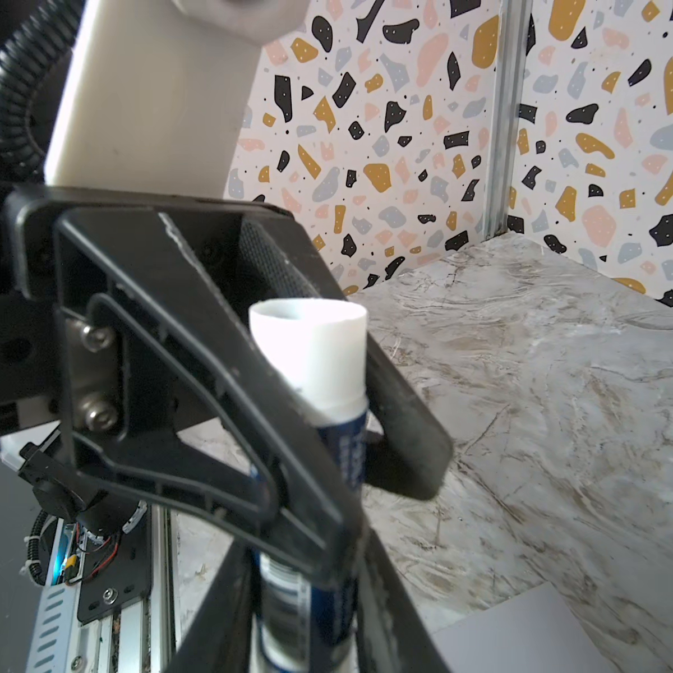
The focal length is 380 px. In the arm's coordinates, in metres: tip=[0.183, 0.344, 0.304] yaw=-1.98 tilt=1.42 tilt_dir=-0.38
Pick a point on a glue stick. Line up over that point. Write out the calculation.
Glue stick: pixel (315, 360)
Where the gripper would land: (301, 548)
Gap right in the picture ~ 0.012 m
Gap up in the picture ~ 0.004 m
Picture right, in the arm's axes = (cos(yaw), sin(yaw)) = (cos(-1.98), sin(-1.98)) = (-0.398, -0.917)
Picture up, in the arm's axes = (-sin(yaw), cos(yaw)) = (0.917, -0.398)
Move = gap right * picture right + gap up * picture up = 0.012 * (-0.398, -0.917) + 0.004 * (0.917, -0.398) = (-0.001, -0.013) m
Target = tip + move = (0.183, 0.344) + (-0.001, -0.013) = (0.182, 0.331) m
Length of the move = sqrt((-0.001)**2 + (-0.013)**2) = 0.013 m
Already lined up (within 0.02 m)? 0.013 < 0.02, so yes
